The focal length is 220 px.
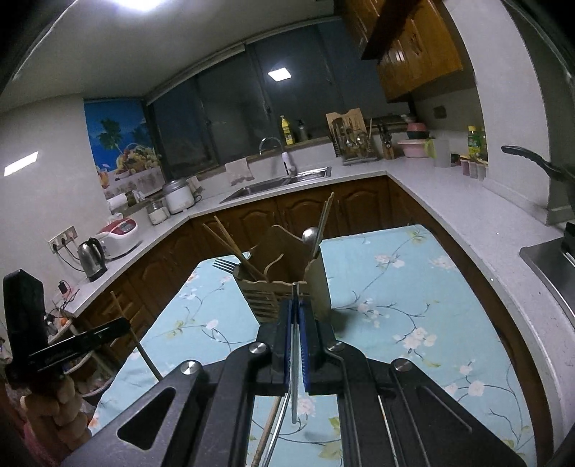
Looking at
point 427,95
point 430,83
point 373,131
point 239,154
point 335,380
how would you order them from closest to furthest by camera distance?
point 335,380
point 430,83
point 427,95
point 373,131
point 239,154

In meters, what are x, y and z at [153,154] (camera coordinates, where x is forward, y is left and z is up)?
(1.974, 1.550, 1.031)

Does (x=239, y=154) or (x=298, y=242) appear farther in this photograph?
(x=239, y=154)

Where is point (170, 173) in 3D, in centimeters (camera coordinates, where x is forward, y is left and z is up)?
(217.4, 139.6, 84.2)

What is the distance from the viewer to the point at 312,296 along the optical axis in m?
0.337

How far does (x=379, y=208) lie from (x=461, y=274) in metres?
0.976

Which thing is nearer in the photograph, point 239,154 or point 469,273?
point 469,273

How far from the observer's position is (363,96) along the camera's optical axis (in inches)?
59.56

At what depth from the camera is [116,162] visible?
4.876 ft

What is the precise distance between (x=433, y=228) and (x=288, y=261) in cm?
50.5

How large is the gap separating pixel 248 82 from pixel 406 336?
2238mm

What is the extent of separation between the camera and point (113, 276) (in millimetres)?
871

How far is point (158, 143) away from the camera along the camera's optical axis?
1.997 metres

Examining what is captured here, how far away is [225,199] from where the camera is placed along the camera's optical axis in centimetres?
163.5

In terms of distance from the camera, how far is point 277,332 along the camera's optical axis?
8.6 centimetres

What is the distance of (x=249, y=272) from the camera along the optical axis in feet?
1.326

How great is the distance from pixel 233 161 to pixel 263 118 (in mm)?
493
